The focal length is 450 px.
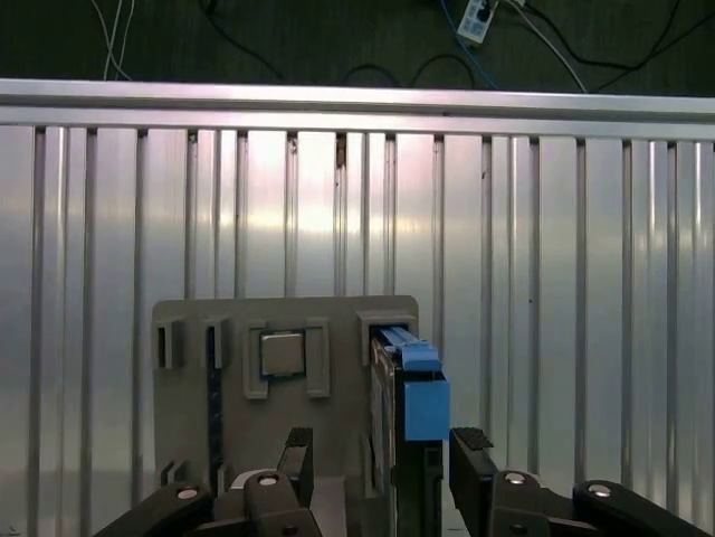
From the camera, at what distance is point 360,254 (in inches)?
14.20

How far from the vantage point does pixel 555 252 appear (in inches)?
14.45

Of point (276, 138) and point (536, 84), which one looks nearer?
point (276, 138)

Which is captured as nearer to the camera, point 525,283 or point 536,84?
point 525,283

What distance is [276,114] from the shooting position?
1.174 feet

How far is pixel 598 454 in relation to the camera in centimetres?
36.4

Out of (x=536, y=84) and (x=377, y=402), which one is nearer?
(x=377, y=402)

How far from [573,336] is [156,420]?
34.2 centimetres

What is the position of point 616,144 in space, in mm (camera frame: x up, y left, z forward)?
(108, -219, 369)

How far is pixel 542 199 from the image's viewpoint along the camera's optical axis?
367mm

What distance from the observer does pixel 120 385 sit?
349mm

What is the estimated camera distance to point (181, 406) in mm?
342

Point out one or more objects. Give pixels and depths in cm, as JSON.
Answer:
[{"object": "disk", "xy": [403, 408], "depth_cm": 20.0}, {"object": "small square silver chip", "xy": [282, 354], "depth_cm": 33.7}]

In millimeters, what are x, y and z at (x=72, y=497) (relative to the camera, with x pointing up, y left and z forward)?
(-176, 223, 346)

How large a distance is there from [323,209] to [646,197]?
0.272 metres

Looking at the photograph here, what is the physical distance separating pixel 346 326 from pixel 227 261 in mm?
109

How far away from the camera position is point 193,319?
13.51 inches

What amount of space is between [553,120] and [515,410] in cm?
24.2
